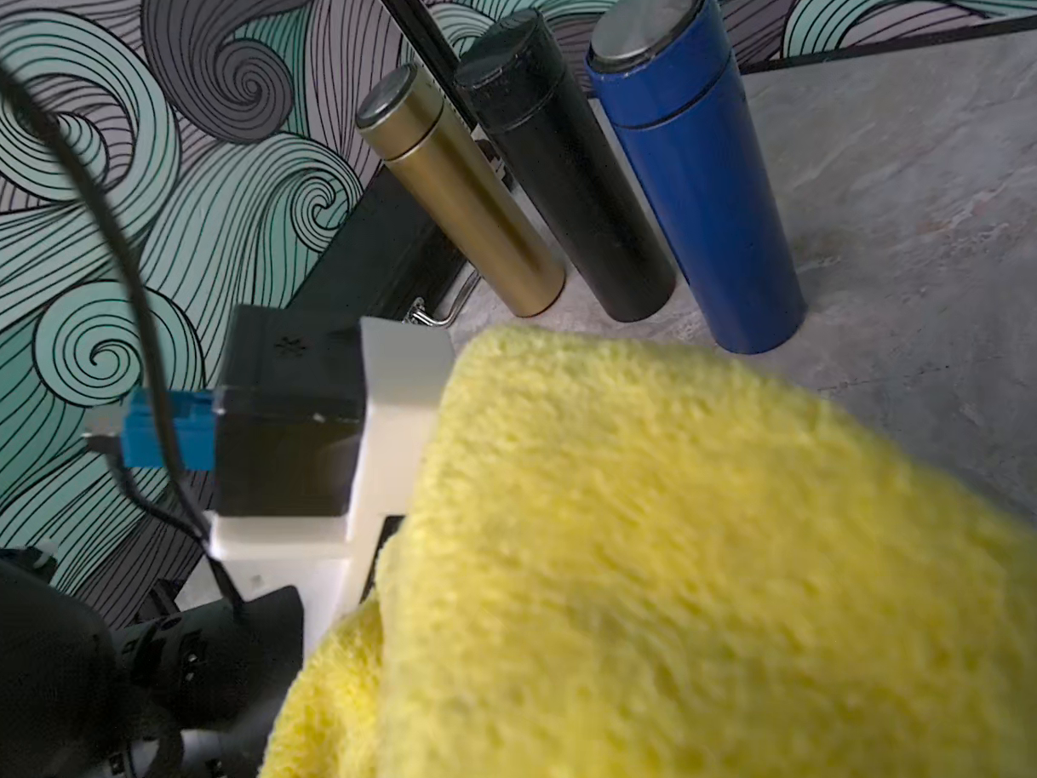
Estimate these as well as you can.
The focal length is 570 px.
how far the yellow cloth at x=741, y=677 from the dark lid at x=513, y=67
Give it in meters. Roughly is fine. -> around 0.34 m
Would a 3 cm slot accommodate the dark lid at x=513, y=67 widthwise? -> no
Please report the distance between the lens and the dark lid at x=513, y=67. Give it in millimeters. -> around 327 mm
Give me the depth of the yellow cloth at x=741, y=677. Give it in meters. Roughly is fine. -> around 0.05 m
